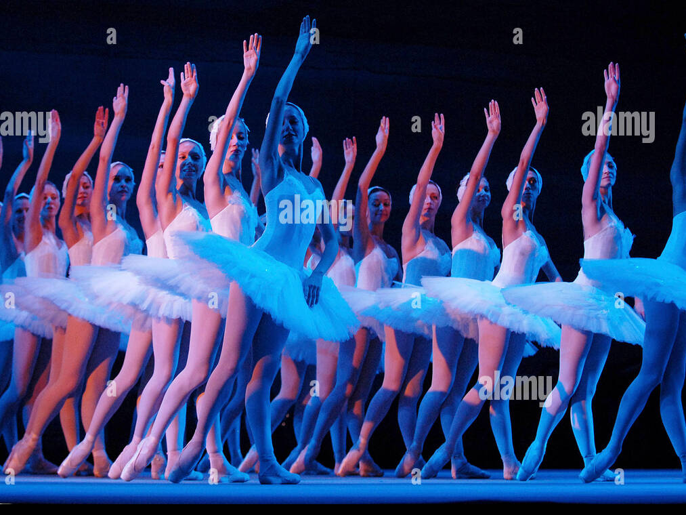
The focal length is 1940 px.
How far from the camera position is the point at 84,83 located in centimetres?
1277

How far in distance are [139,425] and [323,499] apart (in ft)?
6.36

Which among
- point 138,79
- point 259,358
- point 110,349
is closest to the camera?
point 259,358

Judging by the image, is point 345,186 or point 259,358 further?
point 345,186

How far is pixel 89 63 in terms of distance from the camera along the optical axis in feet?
41.6

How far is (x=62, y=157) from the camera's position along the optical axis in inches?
534

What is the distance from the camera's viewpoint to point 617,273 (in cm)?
969

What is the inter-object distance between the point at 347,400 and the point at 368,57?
2.78 m

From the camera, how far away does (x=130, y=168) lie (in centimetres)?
1122

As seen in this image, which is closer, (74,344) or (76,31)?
(74,344)

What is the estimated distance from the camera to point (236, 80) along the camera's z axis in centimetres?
1317

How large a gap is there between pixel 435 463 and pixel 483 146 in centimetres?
185

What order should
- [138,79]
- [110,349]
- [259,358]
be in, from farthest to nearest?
[138,79] → [110,349] → [259,358]

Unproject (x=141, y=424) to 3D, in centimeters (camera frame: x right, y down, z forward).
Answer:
(-99, 82, 948)

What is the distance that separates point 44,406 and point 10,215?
5.30ft

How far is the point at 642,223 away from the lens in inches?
559

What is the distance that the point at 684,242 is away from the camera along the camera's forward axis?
9.99 meters

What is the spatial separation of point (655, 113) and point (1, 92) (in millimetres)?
4639

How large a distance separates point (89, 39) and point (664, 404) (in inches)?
190

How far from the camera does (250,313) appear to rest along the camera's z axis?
860 cm

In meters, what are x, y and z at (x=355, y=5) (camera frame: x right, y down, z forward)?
(0.09, -1.67, 12.89)

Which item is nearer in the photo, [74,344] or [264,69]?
[74,344]

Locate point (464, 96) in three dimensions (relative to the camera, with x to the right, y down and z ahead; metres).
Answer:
(0.85, -1.13, 13.62)
